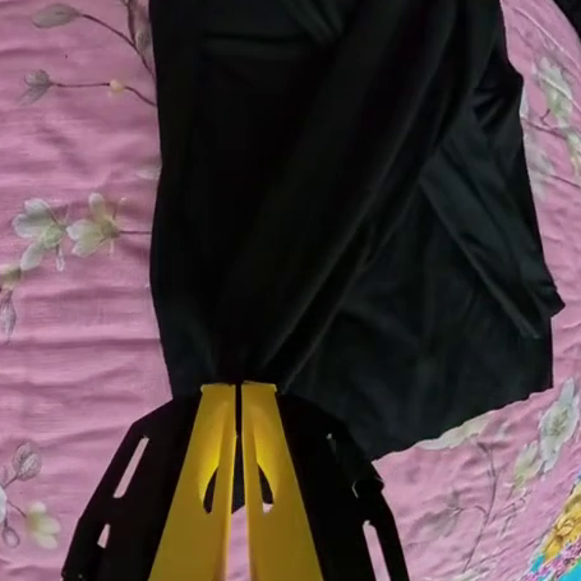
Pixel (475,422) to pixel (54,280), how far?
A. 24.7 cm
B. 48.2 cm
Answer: B
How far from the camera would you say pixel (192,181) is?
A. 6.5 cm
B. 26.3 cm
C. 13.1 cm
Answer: B
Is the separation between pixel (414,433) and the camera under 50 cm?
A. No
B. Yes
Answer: B
